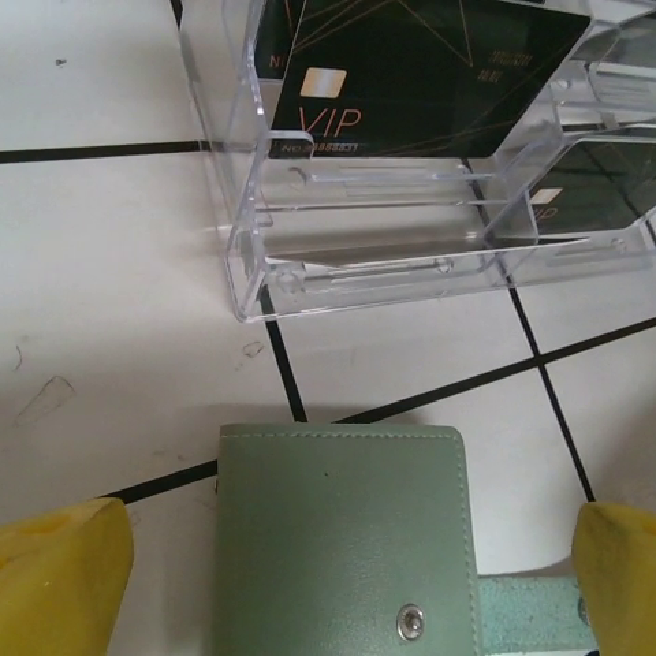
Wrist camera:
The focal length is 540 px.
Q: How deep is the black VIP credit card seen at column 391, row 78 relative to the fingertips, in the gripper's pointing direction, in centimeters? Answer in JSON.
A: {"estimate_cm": 9.1}
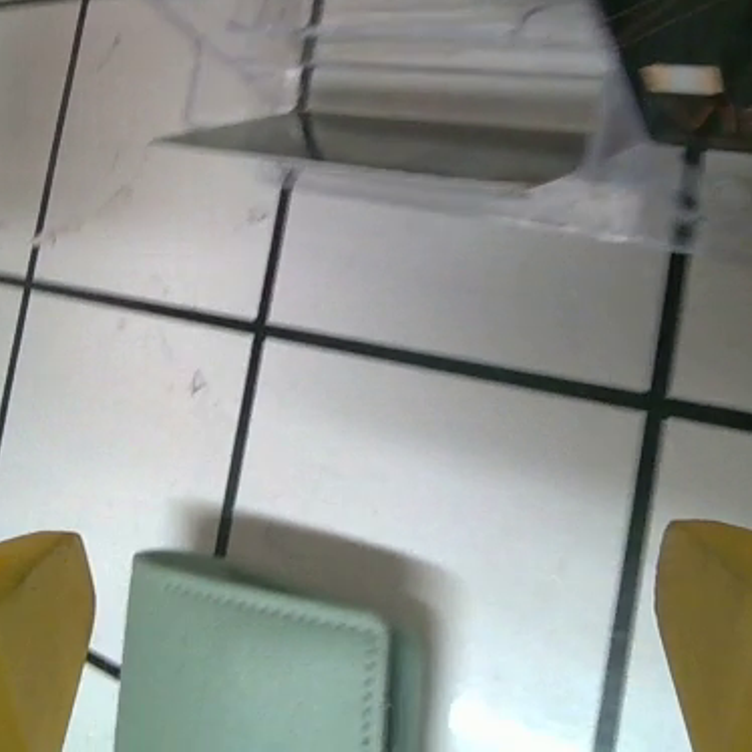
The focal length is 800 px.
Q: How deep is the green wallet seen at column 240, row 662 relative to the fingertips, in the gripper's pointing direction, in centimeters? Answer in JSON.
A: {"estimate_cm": 5.0}
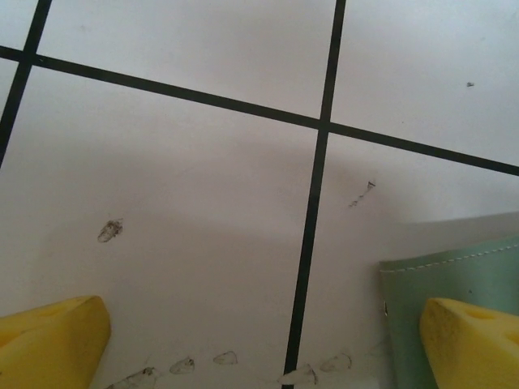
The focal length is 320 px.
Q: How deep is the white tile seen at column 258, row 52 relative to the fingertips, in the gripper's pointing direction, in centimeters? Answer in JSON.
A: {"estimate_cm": 5.6}
